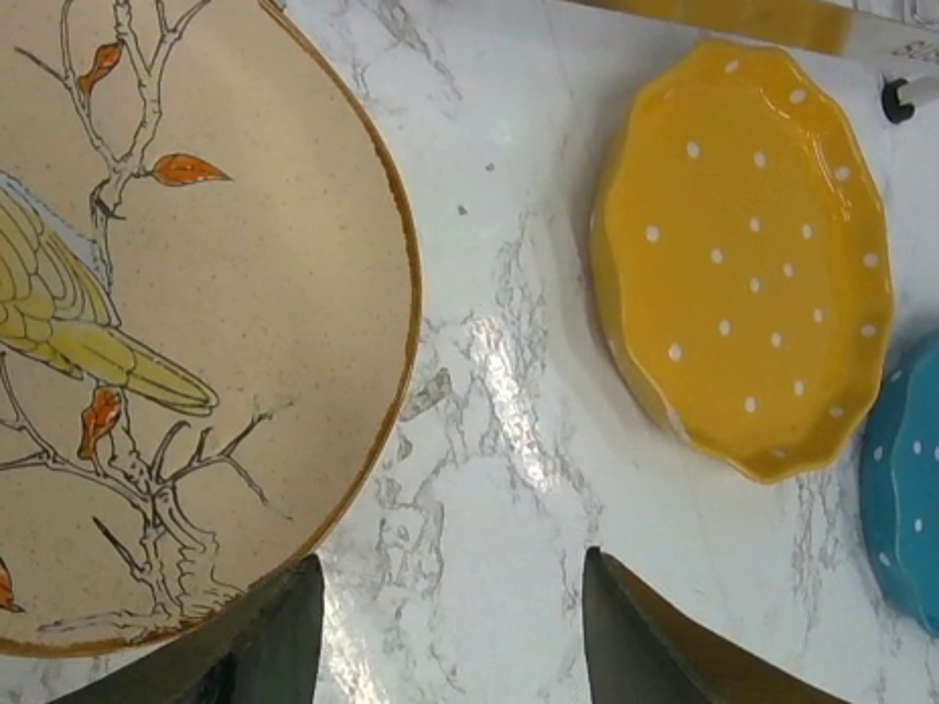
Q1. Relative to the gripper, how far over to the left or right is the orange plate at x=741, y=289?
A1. Roughly 13.3cm to the right for the orange plate at x=741, y=289.

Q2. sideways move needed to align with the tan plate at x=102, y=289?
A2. 9.8cm to the left to line up with the tan plate at x=102, y=289.

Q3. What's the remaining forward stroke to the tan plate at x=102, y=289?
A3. Estimated 10.0cm.

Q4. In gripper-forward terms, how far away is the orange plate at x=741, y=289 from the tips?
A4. About 21.7cm along the axis.

